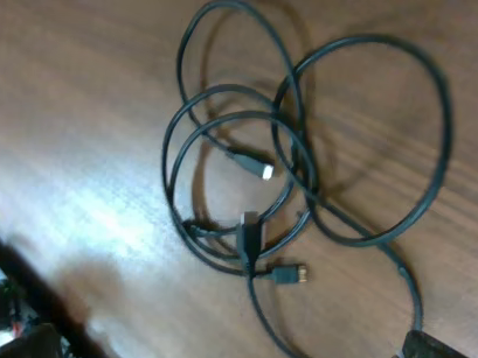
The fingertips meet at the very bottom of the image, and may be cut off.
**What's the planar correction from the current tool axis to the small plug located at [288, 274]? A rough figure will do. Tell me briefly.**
Move 0.04m to the right and 0.10m down.

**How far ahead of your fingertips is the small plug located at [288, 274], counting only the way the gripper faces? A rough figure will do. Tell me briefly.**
Roughly 0.18m.

